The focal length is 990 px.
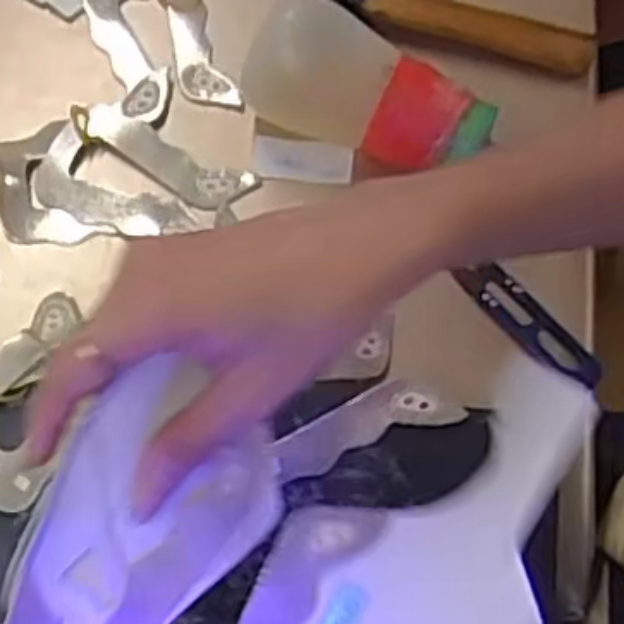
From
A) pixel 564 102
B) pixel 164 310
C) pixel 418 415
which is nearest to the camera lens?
pixel 164 310

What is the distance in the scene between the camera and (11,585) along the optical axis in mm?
319

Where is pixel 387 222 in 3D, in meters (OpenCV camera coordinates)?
(0.024, -0.029, 0.333)

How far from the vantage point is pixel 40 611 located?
321 millimetres

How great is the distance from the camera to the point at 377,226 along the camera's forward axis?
332 mm

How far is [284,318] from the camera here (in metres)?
0.325

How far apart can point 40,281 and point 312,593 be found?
23.5 centimetres

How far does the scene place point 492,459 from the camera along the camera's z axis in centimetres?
38.3

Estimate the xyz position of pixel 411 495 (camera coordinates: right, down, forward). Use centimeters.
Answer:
(4.4, 8.3, 44.7)

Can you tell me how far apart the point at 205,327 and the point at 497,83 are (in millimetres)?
307

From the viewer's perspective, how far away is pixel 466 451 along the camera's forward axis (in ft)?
1.487

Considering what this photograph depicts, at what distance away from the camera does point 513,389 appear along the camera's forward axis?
0.399 m

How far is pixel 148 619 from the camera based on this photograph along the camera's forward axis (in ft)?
1.140

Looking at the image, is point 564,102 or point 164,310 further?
point 564,102

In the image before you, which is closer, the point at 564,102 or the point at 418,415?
the point at 418,415

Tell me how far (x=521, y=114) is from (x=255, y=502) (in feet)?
0.961

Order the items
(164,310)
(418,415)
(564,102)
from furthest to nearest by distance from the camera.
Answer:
(564,102)
(418,415)
(164,310)

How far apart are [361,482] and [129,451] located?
0.137m

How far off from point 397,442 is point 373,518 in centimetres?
9.1

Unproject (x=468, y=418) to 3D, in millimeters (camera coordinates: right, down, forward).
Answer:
(70, 49, 458)

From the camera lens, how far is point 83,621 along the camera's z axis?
0.332m

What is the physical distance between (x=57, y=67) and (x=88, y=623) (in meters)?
0.340
